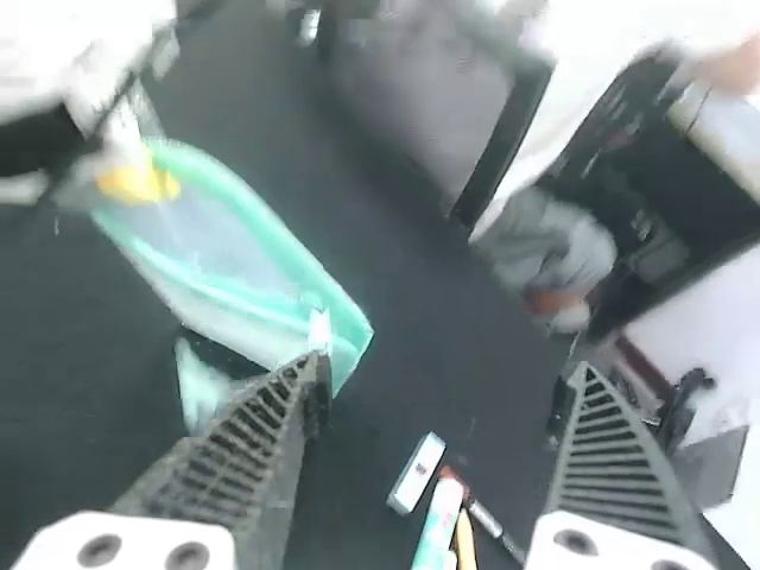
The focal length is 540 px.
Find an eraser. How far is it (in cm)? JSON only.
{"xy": [418, 468], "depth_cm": 39.5}
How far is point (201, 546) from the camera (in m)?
0.07
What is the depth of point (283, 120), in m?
0.55
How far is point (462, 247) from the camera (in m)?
0.57
